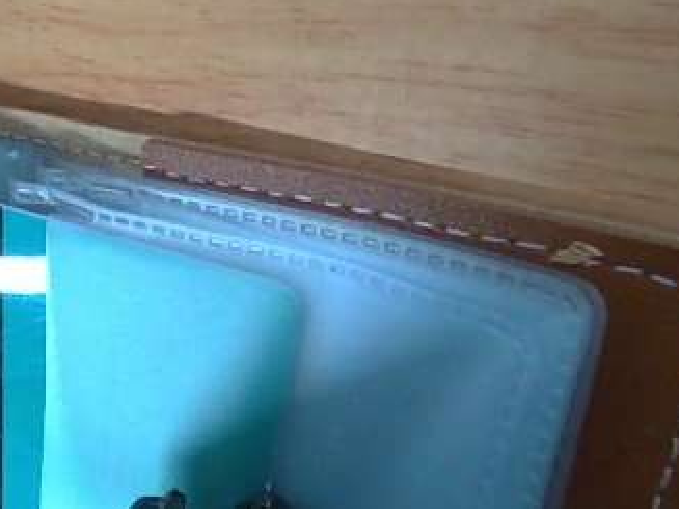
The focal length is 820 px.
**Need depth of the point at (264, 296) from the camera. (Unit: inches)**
I'd estimate 3.3 in.

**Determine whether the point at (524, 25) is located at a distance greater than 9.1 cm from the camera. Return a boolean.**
False

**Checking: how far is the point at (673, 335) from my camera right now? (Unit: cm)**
About 7.1 cm.

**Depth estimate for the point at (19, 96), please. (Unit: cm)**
The point at (19, 96) sits about 9.6 cm away.

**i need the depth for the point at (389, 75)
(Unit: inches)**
Roughly 3.0 in.

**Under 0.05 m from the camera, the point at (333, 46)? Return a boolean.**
False

